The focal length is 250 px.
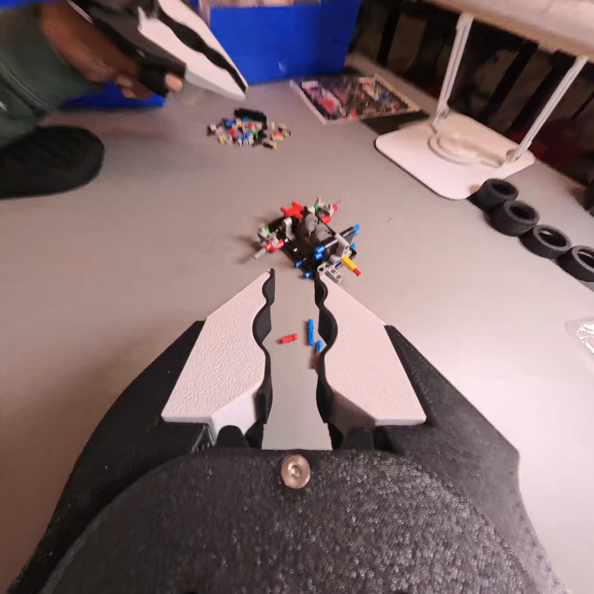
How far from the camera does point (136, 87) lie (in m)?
0.274

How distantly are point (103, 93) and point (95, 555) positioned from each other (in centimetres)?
55.5

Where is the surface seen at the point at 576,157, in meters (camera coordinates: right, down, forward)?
(1.494, -0.743, 1.332)

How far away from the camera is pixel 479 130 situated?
432 millimetres

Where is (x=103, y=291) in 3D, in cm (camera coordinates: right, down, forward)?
(-18.1, -0.5, 23.3)

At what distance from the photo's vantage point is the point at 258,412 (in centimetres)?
7.3

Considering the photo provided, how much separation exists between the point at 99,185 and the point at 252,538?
398 mm

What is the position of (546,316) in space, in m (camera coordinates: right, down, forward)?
(0.250, 0.019, 0.249)

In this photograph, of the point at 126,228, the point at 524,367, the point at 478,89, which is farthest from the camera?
the point at 478,89

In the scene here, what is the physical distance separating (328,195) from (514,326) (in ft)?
0.813

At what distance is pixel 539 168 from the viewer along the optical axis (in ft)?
1.277

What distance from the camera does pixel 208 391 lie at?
69mm

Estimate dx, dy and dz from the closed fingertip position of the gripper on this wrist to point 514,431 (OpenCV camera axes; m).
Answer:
(0.167, 0.118, 0.039)

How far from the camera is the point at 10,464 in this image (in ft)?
0.533

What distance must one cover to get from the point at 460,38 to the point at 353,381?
48.6cm

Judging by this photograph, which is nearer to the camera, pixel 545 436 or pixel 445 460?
pixel 445 460

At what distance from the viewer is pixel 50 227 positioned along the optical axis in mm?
268

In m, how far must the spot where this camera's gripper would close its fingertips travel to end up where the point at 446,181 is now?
0.327

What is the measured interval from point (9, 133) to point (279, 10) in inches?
16.76

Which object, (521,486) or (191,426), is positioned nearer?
(191,426)

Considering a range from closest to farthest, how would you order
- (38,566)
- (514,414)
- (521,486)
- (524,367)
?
(38,566)
(521,486)
(514,414)
(524,367)

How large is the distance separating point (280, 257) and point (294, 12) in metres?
0.455

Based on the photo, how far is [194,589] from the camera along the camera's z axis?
0.121 ft

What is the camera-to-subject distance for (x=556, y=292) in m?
0.264

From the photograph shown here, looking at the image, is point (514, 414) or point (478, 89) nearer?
point (514, 414)

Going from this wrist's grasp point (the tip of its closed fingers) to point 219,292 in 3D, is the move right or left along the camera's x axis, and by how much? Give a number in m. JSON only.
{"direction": "left", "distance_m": 0.074}

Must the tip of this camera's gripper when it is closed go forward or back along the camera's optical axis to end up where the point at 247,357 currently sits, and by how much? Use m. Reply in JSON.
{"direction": "back", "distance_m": 0.073}
